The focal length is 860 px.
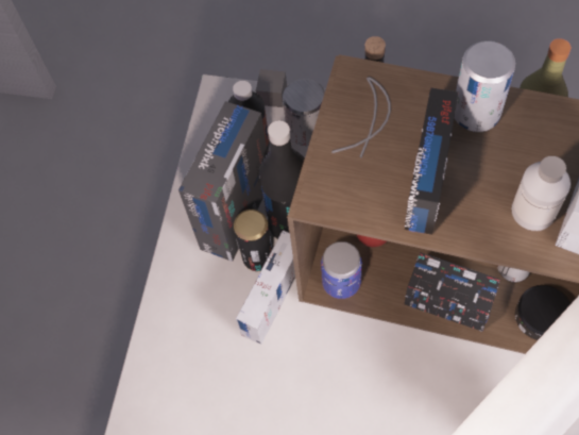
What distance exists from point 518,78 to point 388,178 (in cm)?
170.9

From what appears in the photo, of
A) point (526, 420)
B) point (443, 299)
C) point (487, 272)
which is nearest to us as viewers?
point (526, 420)

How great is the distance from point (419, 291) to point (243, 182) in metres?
0.323

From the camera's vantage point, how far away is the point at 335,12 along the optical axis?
2854 mm

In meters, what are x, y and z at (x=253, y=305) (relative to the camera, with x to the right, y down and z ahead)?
(-0.056, 0.136, 1.322)

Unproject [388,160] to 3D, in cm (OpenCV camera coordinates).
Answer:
(13.4, -7.8, 115.6)

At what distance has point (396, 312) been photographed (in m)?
1.384

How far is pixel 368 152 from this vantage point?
1.163 metres

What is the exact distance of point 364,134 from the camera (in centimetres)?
117.6

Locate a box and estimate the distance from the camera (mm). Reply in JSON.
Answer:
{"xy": [452, 291], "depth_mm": 1313}

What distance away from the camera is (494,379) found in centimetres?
133.4

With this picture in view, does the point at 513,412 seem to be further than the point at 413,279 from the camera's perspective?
No

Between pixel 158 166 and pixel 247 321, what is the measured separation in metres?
1.395

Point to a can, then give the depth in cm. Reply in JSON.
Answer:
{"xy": [540, 310], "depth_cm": 133.5}

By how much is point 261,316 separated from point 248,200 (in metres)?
0.205

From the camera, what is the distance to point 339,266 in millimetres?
1319

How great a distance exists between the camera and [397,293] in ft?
4.588

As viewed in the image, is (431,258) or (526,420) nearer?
(526,420)

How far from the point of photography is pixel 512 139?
115.9 centimetres
